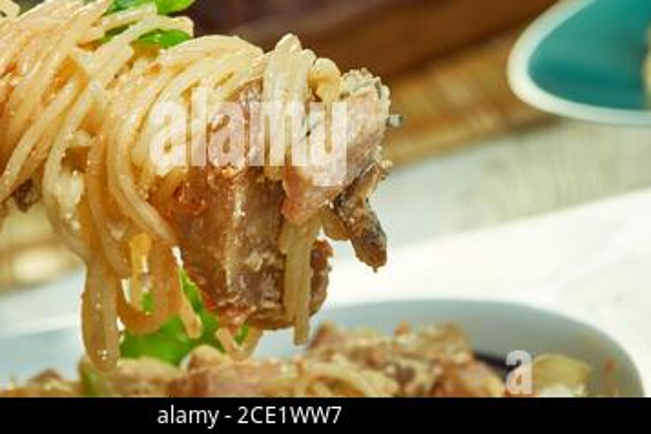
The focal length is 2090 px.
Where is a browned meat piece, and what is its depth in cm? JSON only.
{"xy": [239, 241], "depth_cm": 36.4}
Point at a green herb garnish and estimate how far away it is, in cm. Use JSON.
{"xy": [174, 332], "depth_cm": 45.0}
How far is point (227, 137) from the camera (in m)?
0.358
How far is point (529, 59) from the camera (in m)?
0.584
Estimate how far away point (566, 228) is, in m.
0.488
